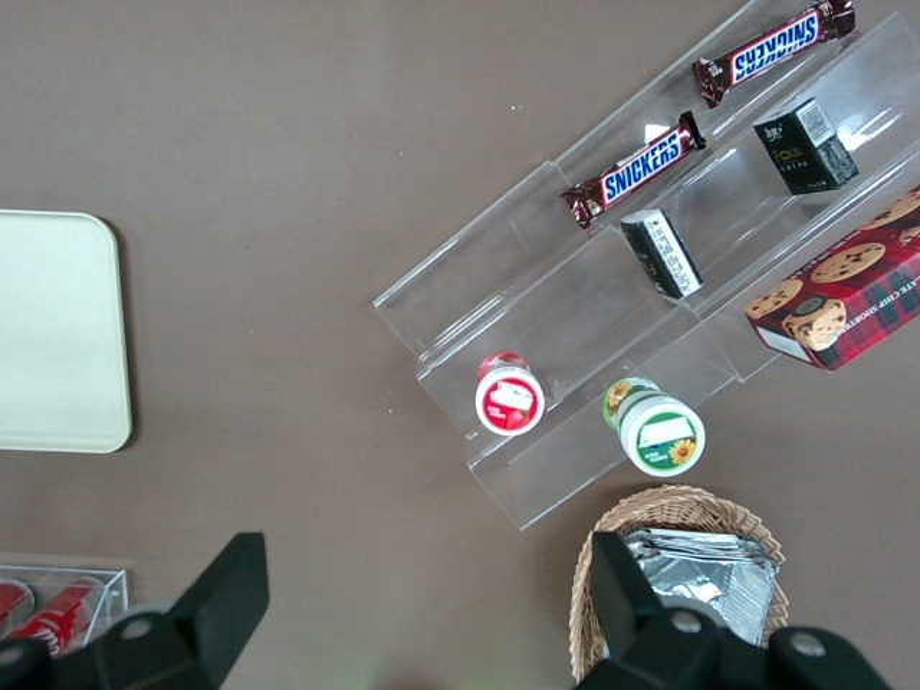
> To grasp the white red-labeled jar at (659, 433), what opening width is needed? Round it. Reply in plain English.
Edge to edge, the white red-labeled jar at (659, 433) spans 2 inches.
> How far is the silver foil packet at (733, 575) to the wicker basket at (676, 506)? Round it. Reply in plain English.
Measured in 3D, the distance from the silver foil packet at (733, 575) to the wicker basket at (676, 506) is 3 inches.
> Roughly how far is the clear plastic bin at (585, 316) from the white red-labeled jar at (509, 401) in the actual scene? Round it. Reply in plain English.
Measured in 3D, the distance from the clear plastic bin at (585, 316) to the white red-labeled jar at (509, 401) is 9 inches.
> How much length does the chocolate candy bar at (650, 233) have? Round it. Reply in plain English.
The object referred to as the chocolate candy bar at (650, 233) is roughly 3 inches long.
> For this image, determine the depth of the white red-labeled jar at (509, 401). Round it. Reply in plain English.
The depth of the white red-labeled jar at (509, 401) is 16 inches.
